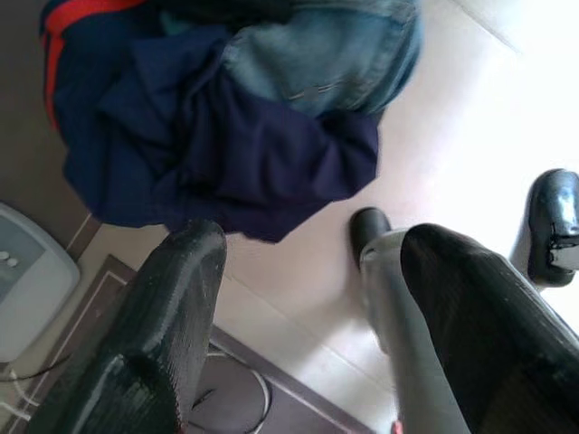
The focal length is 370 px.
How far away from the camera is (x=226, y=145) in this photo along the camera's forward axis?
0.299 meters

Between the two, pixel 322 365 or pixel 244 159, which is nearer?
pixel 244 159

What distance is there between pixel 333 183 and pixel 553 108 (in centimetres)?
47.8

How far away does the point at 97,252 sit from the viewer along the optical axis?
68.9 centimetres

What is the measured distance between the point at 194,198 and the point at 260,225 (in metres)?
0.066

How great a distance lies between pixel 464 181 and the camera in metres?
0.600

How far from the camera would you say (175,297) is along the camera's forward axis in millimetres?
63

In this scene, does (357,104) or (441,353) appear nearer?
(441,353)

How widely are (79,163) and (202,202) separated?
0.368 ft

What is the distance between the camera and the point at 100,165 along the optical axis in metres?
0.306

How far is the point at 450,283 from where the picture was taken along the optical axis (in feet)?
0.250

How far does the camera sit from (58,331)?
718mm

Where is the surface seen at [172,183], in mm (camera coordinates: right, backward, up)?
(-104, -312, 28)

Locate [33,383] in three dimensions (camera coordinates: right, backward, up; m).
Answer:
(-0.531, -0.732, -0.339)

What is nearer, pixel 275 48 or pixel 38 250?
pixel 275 48

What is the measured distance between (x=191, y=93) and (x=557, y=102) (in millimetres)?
582

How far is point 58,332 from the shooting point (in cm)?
71.8

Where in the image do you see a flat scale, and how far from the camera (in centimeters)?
(28, 289), 65.7 centimeters
